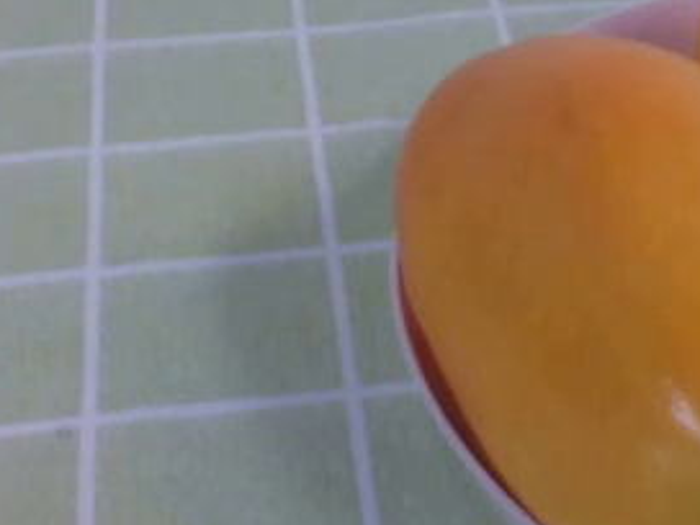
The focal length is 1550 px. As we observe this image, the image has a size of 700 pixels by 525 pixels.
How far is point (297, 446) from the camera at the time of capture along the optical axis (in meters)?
0.278

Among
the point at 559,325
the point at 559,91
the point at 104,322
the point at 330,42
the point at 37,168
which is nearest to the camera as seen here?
the point at 559,325

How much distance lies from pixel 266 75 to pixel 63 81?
0.047 meters

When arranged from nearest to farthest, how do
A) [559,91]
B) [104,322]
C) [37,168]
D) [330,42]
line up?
1. [559,91]
2. [104,322]
3. [37,168]
4. [330,42]

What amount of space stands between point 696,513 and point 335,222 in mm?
135

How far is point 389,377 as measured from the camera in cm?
28.8

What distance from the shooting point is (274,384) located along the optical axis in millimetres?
289

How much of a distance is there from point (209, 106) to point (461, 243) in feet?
0.427

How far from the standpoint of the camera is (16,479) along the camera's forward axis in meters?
0.275

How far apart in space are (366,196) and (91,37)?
0.090m

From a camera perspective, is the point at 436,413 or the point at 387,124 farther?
the point at 387,124

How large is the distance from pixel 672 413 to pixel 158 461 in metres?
0.107

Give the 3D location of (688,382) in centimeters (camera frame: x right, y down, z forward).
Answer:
(4.5, 1.6, 20.3)

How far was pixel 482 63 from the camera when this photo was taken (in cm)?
26.4

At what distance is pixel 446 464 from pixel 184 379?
5.3 cm

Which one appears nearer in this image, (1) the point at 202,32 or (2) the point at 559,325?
(2) the point at 559,325

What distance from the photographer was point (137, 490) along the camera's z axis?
10.71 inches

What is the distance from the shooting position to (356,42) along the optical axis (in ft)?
1.207

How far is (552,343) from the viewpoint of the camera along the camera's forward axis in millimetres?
217

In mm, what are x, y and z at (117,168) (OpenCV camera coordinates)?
(-50, -20, 337)

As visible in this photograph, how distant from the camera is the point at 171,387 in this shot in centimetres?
28.9

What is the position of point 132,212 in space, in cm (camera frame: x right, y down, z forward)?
(-4.5, -1.1, 32.7)

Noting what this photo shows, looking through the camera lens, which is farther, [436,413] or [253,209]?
[253,209]
